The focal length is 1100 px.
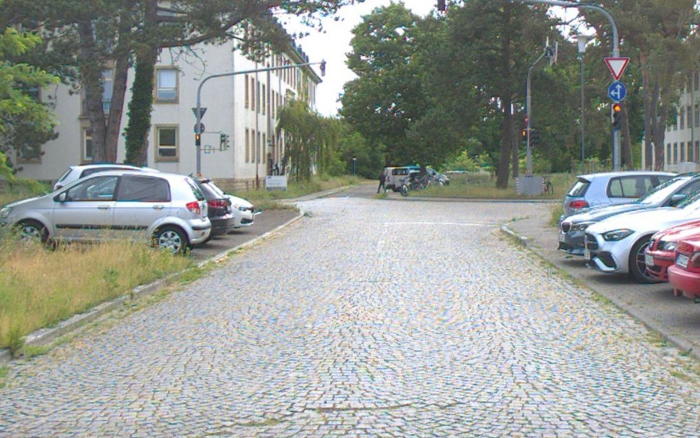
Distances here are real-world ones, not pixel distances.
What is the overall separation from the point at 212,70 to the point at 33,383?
61.6 metres

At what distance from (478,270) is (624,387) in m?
9.26

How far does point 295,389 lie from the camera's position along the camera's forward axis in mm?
7923

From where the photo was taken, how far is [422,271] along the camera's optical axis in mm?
16799

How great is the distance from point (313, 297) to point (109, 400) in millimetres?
5828

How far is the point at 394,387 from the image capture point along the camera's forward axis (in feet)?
26.0

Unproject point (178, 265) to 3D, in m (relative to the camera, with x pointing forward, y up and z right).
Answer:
(18.05, -0.70, -2.74)

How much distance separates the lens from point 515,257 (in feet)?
66.4

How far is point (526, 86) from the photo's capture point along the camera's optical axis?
196 feet

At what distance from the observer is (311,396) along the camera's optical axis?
25.0ft

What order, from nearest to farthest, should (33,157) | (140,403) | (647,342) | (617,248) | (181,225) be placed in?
(140,403) → (647,342) → (617,248) → (181,225) → (33,157)

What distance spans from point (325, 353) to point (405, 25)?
6959cm

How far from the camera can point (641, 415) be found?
7.03 metres

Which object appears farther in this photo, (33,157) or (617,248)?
(33,157)

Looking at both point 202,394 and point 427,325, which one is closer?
point 202,394

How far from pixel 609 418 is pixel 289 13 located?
31.6m

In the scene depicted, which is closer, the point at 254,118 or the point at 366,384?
the point at 366,384

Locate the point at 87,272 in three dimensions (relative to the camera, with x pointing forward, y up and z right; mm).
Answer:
(14666, -646, -3384)

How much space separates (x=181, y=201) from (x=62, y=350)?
984 cm

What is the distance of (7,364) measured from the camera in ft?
32.3

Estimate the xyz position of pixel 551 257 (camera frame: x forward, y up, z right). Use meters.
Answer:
(19.77, -0.67, 3.64)

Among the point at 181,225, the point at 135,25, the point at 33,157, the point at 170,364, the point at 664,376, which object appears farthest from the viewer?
the point at 33,157

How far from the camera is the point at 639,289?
47.2 ft
